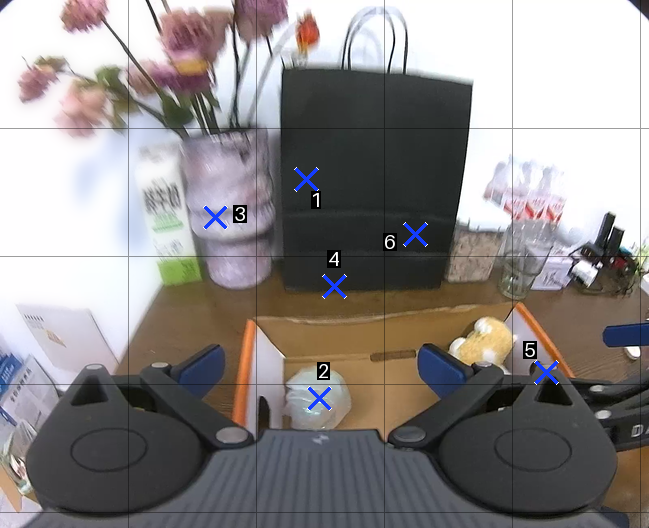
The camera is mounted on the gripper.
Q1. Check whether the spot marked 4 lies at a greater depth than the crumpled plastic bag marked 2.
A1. yes

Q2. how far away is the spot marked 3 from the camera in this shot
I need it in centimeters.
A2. 39.6

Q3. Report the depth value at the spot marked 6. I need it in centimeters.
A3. 43.4

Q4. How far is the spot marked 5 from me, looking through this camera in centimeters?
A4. 7.6

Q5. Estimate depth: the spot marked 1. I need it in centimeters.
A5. 39.1

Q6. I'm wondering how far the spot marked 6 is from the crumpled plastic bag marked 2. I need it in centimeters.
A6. 28.6

